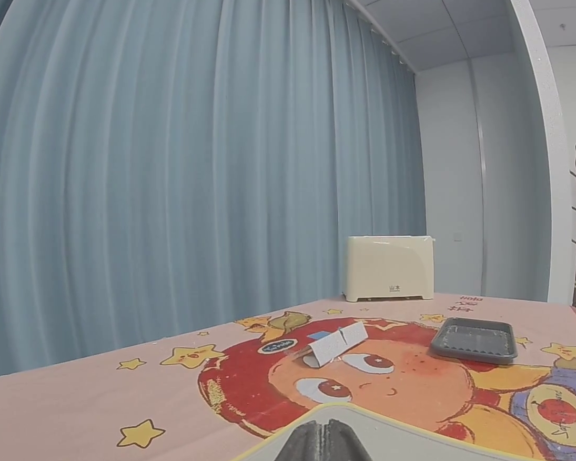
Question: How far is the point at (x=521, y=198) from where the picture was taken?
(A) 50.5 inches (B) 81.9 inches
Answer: (B) 81.9 inches

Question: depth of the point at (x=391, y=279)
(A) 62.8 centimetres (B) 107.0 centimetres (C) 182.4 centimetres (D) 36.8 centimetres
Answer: (A) 62.8 centimetres

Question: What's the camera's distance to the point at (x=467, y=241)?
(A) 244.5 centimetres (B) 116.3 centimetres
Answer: (A) 244.5 centimetres

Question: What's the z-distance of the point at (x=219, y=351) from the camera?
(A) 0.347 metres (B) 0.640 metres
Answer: (A) 0.347 metres

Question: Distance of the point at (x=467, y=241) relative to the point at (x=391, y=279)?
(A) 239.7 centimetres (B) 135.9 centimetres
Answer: (A) 239.7 centimetres

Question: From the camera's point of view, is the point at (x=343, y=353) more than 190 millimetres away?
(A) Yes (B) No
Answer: (A) Yes

